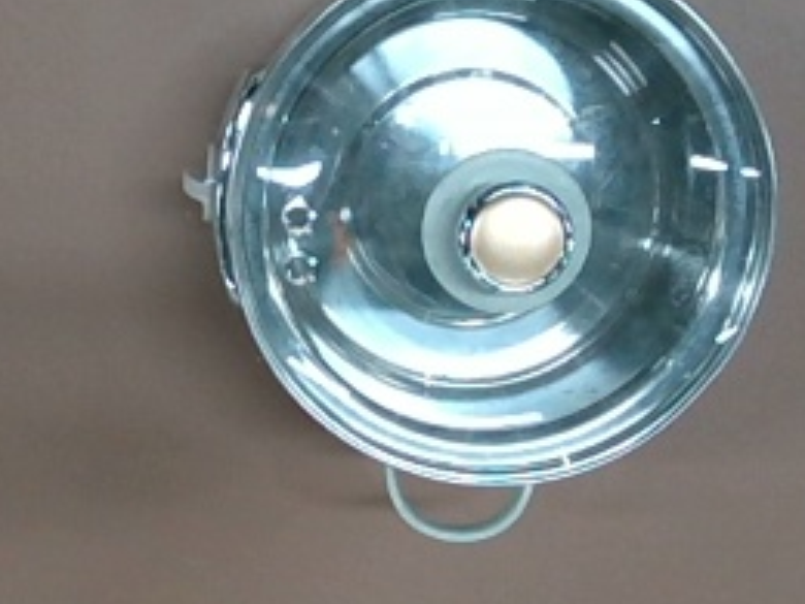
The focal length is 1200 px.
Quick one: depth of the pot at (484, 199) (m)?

0.482 meters

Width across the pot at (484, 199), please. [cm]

24.3 centimeters

